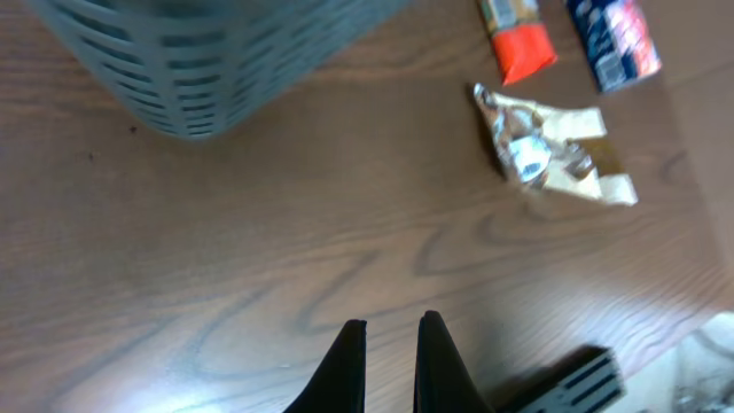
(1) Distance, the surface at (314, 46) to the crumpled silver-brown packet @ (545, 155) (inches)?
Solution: Close to 11.7 inches.
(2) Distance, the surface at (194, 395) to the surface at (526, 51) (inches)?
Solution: Close to 20.9 inches.
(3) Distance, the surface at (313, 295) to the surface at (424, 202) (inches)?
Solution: Close to 6.2 inches.
